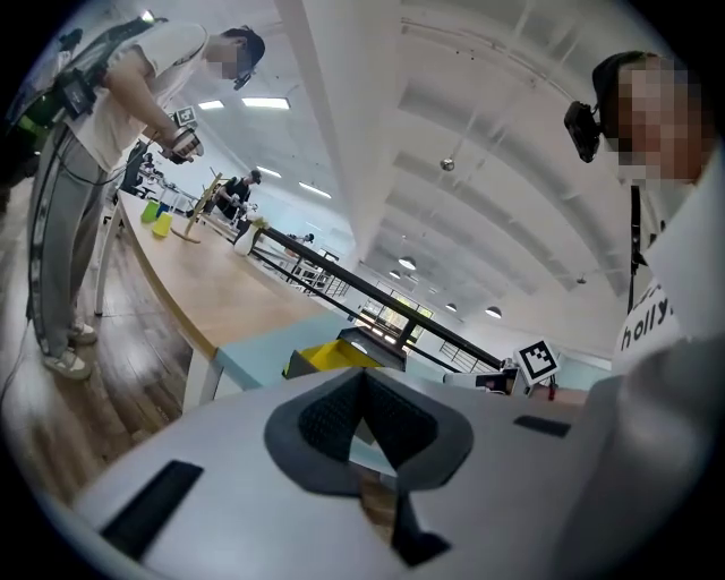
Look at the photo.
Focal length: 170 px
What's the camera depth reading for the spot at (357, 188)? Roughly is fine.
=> approximately 2.7 m
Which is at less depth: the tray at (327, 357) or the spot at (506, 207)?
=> the tray at (327, 357)
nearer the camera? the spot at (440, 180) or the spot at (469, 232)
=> the spot at (440, 180)
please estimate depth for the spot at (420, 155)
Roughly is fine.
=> approximately 2.6 m
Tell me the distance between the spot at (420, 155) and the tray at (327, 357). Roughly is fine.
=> approximately 3.6 m
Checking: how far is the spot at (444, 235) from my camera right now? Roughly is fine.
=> approximately 4.5 m
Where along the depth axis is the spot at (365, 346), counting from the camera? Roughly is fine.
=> approximately 0.5 m
